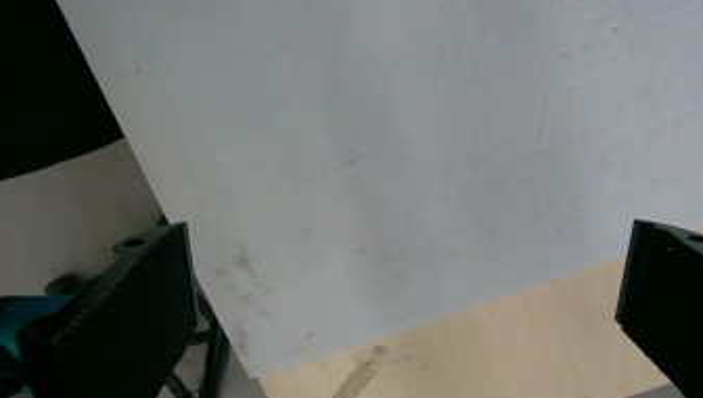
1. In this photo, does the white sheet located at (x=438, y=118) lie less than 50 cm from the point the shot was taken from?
yes
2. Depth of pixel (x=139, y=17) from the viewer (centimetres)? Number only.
21.1
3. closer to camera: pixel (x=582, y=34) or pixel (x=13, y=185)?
pixel (x=582, y=34)
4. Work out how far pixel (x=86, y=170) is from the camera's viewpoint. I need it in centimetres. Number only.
90.9
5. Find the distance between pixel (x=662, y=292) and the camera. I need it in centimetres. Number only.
8.6
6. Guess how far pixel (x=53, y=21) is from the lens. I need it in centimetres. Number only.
26.8
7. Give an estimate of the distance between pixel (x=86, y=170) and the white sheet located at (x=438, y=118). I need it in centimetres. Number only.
88.8
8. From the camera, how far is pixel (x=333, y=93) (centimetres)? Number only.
22.3
